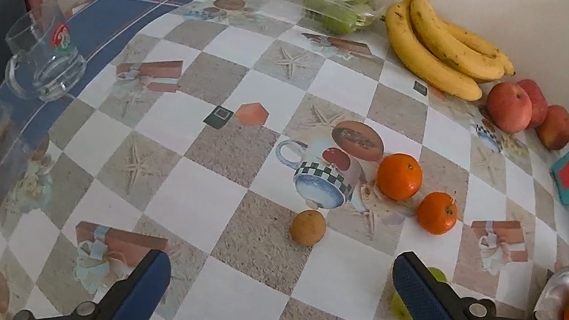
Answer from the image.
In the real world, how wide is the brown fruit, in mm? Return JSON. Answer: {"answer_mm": 26}
